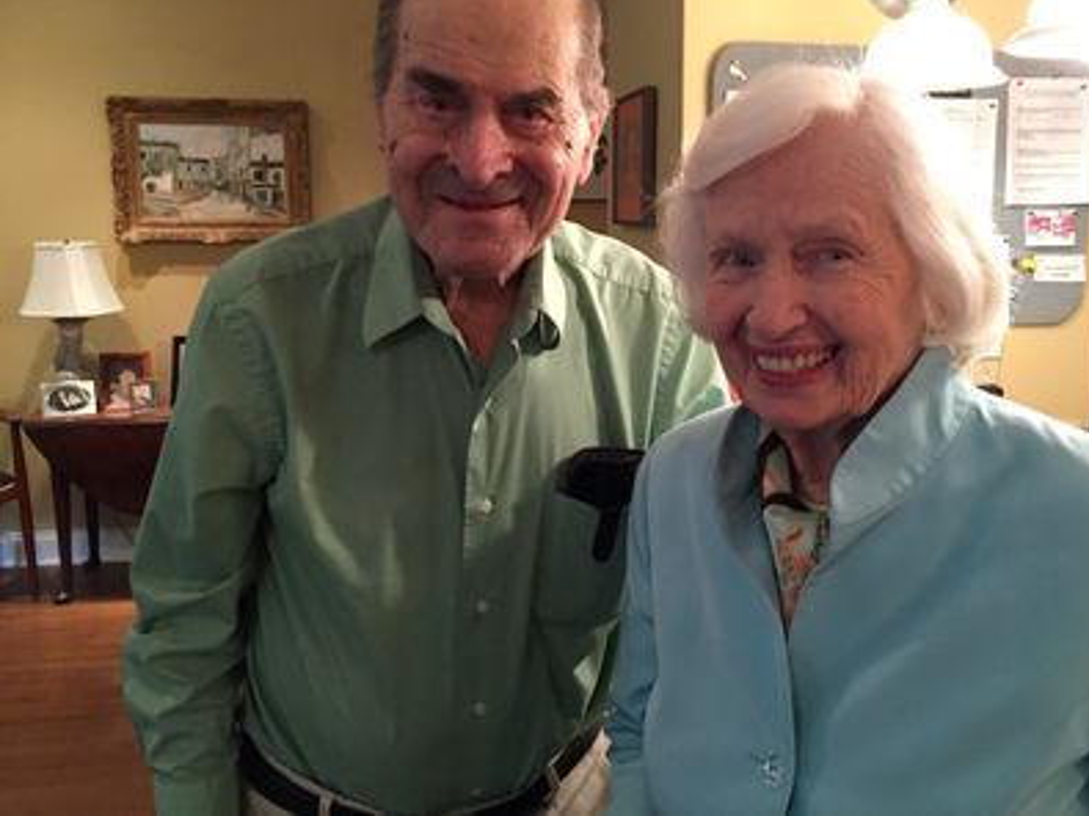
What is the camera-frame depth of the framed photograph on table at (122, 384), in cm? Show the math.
Opposite edges: (125, 350), (124, 410)
Actual size across the line of sight: about 23.0 cm
Size in pixels = sqrt((125 - 124)^2 + (410 - 350)^2) = 60 px
Focal length: about 1050 px
Depth = focal length * actual size / size in pixels = 1050 * 23.0 / 60 = 402.5 cm
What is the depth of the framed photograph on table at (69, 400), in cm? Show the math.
Opposite edges: (41, 398), (97, 398)
Actual size across the line of sight: about 20.6 cm
Size in pixels = 97 - 41 = 56 px
Depth = focal length * actual size / size in pixels = 1050 * 20.6 / 56 = 386.2 cm
